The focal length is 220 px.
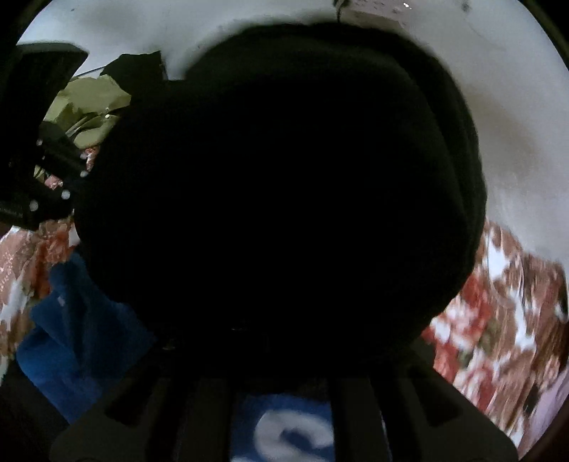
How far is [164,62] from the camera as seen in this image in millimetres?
683

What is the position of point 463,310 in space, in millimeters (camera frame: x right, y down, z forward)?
(315, 142, 272)

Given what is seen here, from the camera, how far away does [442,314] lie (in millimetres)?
273

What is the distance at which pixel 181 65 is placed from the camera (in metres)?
0.653

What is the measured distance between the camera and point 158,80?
2.257 feet

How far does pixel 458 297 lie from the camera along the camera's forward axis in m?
0.286

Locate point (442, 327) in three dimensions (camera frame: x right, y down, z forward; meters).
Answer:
(0.253, 0.155, 0.259)

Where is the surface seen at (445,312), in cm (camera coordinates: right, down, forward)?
(26.8, 13.7, 27.5)

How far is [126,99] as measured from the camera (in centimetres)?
48.0

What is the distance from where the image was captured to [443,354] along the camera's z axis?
226 mm

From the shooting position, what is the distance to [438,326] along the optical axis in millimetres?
260

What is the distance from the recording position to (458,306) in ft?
0.910
